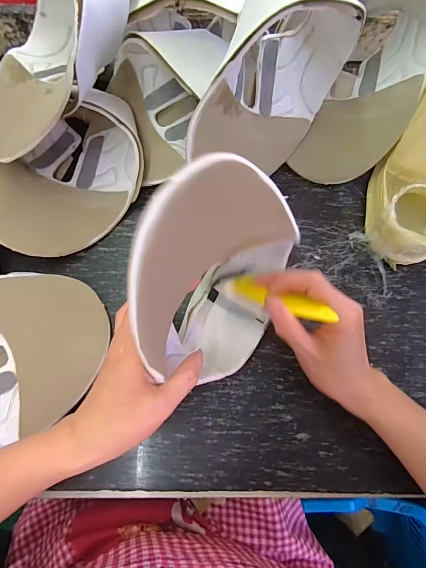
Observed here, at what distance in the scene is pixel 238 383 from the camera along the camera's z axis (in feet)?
1.138

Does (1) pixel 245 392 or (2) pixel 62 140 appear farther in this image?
(2) pixel 62 140

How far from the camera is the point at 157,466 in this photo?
32.0 cm

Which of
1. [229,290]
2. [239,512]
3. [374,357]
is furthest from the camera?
[239,512]

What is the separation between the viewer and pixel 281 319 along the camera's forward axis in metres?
0.269

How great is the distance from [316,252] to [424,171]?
5.81 inches

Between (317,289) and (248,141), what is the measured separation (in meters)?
0.213

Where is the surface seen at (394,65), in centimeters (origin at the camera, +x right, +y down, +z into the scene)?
(21.3, -25.7, 38.7)

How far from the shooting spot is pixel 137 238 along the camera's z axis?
175mm

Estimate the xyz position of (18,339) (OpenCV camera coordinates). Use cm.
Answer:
(-19.8, 5.6, 33.6)

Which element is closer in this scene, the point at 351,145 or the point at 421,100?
the point at 421,100

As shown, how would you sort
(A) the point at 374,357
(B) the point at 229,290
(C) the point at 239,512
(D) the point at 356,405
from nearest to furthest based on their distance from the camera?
(D) the point at 356,405 → (B) the point at 229,290 → (A) the point at 374,357 → (C) the point at 239,512

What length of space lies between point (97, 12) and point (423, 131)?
33.1cm

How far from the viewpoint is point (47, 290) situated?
1.176 feet

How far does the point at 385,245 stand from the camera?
0.374m

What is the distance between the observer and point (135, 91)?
421 mm

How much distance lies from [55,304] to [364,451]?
35.1 centimetres

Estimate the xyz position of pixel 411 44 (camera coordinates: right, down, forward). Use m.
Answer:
(0.229, -0.277, 0.380)

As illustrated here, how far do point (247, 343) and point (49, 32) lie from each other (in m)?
0.434

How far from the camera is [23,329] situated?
340mm

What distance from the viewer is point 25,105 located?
0.346 meters

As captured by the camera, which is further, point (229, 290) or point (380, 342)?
point (380, 342)

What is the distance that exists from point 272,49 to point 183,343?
33.6 centimetres
